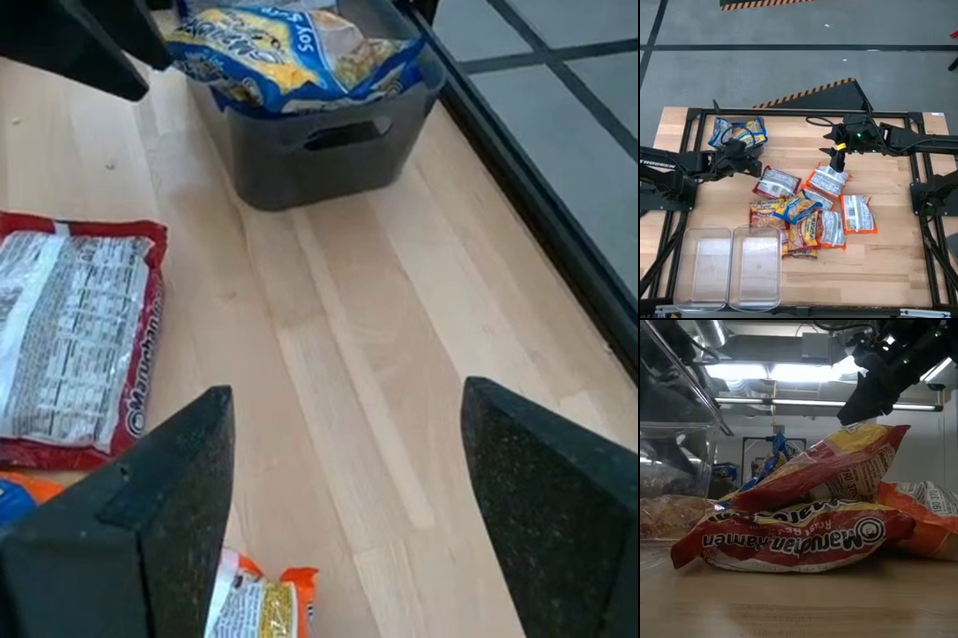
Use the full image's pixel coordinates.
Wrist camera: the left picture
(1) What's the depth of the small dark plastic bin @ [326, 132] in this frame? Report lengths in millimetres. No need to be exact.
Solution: About 340 millimeters
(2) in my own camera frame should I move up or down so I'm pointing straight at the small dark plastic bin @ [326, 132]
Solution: Up
